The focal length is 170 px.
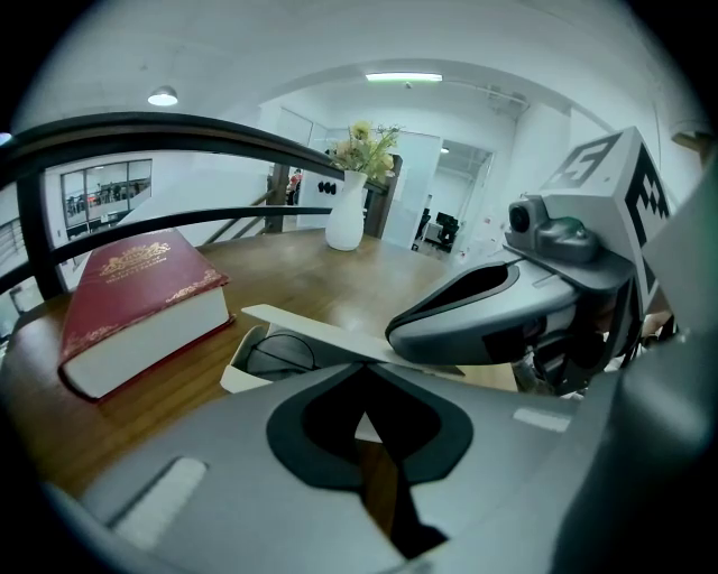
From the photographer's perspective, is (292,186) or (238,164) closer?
(238,164)

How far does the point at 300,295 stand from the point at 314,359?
0.12 metres

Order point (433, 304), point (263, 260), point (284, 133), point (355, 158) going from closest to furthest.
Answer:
point (433, 304) → point (263, 260) → point (355, 158) → point (284, 133)

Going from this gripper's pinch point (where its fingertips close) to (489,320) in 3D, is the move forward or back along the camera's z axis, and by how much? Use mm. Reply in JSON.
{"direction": "back", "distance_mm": 47}

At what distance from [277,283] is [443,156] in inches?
177.12

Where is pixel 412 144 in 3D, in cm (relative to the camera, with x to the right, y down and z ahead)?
(91.8, -248.3, 241.3)

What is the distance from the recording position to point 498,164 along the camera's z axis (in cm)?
188.6

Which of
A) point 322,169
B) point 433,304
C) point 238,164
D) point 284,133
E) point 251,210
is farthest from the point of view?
point 284,133

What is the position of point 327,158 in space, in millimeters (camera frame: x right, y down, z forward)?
(-130, -489, 563)

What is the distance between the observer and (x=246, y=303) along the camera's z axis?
186 mm

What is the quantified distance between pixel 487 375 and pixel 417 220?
3.15m

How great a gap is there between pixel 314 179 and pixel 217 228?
2.65m

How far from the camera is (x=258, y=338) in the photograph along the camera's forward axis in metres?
0.13

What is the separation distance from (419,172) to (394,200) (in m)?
0.67

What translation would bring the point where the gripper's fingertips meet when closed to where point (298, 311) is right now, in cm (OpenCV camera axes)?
(-8.4, -2.0, 9.0)

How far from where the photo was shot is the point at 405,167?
262.2cm

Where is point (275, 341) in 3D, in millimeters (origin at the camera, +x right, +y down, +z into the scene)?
(-71, 48, 129)

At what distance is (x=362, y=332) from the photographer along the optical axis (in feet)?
0.64

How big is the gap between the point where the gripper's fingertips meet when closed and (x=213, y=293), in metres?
0.15

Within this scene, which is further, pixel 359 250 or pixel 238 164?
pixel 238 164

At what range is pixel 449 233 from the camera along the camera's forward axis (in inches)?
179.49

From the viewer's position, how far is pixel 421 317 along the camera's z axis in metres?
0.09

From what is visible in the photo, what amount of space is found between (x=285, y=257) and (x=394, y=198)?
10.186ft

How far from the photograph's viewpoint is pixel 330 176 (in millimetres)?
661

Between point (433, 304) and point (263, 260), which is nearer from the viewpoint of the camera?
point (433, 304)

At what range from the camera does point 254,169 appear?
2.05 metres

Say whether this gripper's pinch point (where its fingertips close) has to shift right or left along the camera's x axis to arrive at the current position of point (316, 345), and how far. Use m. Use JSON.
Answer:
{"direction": "left", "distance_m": 0.045}
